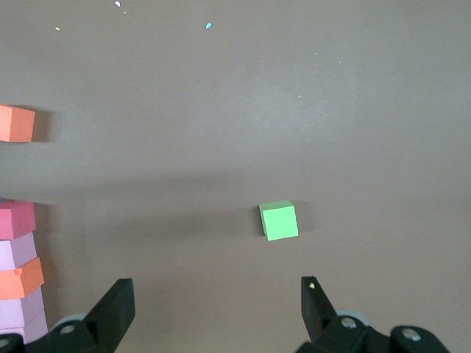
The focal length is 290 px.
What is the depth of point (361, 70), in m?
0.56
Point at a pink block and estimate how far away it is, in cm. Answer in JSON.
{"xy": [17, 251], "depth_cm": 54.8}
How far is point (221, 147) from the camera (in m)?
0.58
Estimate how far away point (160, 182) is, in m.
0.58
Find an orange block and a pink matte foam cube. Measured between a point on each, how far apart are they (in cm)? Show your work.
Orange block: pixel (18, 282), depth ≈ 54.6 cm
Pink matte foam cube: pixel (18, 312), depth ≈ 55.5 cm
Difference in the image plane ≈ 6.2 cm
Depth difference = 55.5 - 54.6 = 0.9 cm
Straight-line distance = sqrt(difference in the image plane^2 + depth difference^2) = sqrt(6.2^2 + 0.9^2) = 6.3 cm
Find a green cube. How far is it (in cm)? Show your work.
Location: (278, 216)
Edges: (262, 223), (295, 217)
Span in the image = sqrt((295 - 262)^2 + (223 - 217)^2) = 34 px
True span ≈ 6.2 cm
Depth = focal length * true span / span in the image = 290 * 6.2 / 34 = 52.9 cm
